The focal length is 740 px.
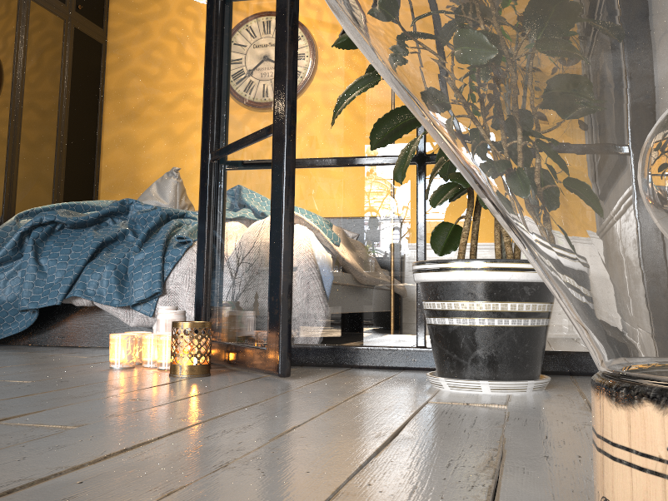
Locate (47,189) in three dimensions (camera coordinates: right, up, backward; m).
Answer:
(-1.91, 0.41, -4.93)

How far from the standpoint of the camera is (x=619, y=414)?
0.30 meters

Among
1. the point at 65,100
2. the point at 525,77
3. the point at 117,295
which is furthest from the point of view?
the point at 65,100

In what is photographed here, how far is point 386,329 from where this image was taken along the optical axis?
88.1 inches

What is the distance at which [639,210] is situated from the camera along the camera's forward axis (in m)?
0.25

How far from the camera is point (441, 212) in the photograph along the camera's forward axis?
2.22 m

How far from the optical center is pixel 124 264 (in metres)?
2.95

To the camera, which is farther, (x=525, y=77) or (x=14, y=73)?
(x=14, y=73)

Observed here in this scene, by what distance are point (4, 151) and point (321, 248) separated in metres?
3.02

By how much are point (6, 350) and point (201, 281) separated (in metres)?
0.97

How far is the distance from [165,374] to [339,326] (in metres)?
0.55

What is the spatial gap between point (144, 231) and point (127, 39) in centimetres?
311

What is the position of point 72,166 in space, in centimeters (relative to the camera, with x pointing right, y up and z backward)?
(-184, 60, -519)

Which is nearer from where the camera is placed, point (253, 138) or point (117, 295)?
point (253, 138)

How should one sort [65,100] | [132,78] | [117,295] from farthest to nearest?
[132,78] → [65,100] → [117,295]

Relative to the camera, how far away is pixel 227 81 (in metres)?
2.30

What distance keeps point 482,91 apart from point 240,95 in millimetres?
2005

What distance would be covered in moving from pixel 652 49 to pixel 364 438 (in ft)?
3.05

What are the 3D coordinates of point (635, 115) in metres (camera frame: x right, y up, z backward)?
(0.09, 0.04, -0.23)

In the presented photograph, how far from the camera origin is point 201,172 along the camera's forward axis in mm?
2429

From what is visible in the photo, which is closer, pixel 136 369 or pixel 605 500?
pixel 605 500

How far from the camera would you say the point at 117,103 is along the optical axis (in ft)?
18.2

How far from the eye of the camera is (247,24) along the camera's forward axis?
218cm
